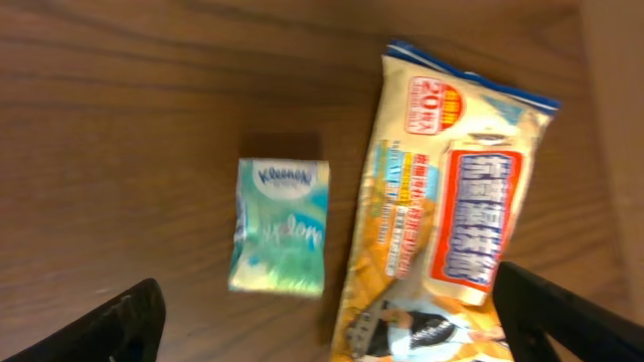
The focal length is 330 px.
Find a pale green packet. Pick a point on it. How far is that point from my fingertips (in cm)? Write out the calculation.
Where the fingertips would meet: at (318, 299), depth ≈ 9.5 cm
Pale green packet: at (283, 185), depth ≈ 18.9 cm
Forward = object depth - fingertip depth = 18.9 - 9.5 = 9.4 cm
Right of the fingertips ≈ -2.0 cm
Down from the fingertips ≈ -3.1 cm
Straight-line distance = sqrt(forward^2 + right^2 + down^2) = sqrt(9.4^2 + (-2.0)^2 + (-3.1)^2) = 10.1 cm
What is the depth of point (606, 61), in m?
0.307
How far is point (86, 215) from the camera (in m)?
0.183
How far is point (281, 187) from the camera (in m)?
0.189
